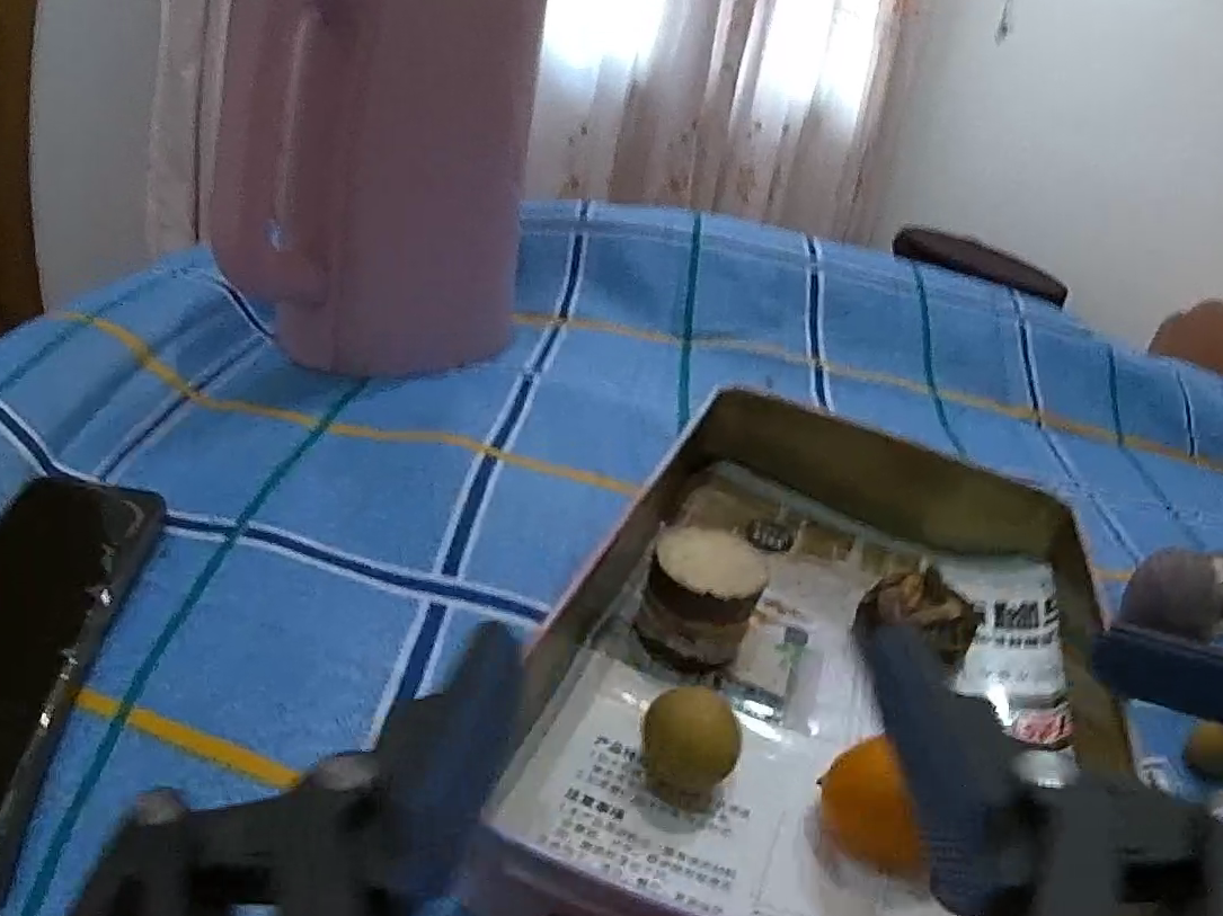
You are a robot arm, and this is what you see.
(1) Suppose you set the pink jug and the yellow-brown round fruit at pixel (x=691, y=739) one over the other. Which one could fully conceal the other beneath it, the pink jug or the yellow-brown round fruit at pixel (x=691, y=739)?
Solution: the pink jug
(2) If you cropped rows off the top of the photo one at a time, which of the yellow-brown round fruit at pixel (x=691, y=739) or the pink jug would disappear first?
Solution: the pink jug
(3) For the sentence 'the pink jug is ___ than the yellow-brown round fruit at pixel (x=691, y=739)', which word would give a correct statement, bigger or smaller?
Solution: bigger
(4) In photo terms, if a rope tied to the pink jug is pulled leftwards, does the pink jug move toward the centre or away from the centre?
Solution: away from the centre
(5) When the wrist drifts left in the image from above the pink jug, is it going away from or toward the yellow-brown round fruit at pixel (x=691, y=739)?
Solution: away from
(6) Using top-left origin pixel coordinates, which of the yellow-brown round fruit at pixel (x=691, y=739) or the pink jug has the maximum vertical coordinate?
Solution: the yellow-brown round fruit
